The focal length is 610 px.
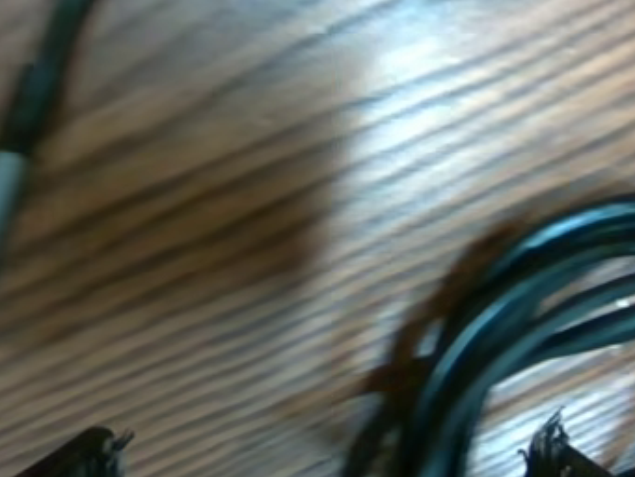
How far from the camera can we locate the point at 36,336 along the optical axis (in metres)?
0.121

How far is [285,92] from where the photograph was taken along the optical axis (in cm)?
11.4

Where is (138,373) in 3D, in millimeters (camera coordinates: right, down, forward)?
(-37, 28, 125)

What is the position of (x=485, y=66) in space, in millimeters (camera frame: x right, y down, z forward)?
(32, -33, 116)

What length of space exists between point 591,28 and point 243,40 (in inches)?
2.64

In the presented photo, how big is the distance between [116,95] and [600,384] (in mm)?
120

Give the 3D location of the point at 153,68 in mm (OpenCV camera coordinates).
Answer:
(-30, -31, 111)

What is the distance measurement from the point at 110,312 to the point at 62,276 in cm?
1.1

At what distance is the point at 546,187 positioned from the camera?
0.123 m

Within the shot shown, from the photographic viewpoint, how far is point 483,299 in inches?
4.51

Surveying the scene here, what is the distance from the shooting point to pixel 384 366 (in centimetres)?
13.0

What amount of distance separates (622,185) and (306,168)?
6.6 cm

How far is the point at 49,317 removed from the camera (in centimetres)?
12.1

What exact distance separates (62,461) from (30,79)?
0.219 feet

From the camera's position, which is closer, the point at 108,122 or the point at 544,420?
the point at 108,122

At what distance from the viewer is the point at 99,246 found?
0.388 ft

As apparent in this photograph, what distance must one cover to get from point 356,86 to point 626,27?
0.055 m

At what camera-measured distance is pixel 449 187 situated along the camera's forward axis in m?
0.121

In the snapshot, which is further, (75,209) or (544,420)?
(544,420)

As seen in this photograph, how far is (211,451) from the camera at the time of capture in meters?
0.131
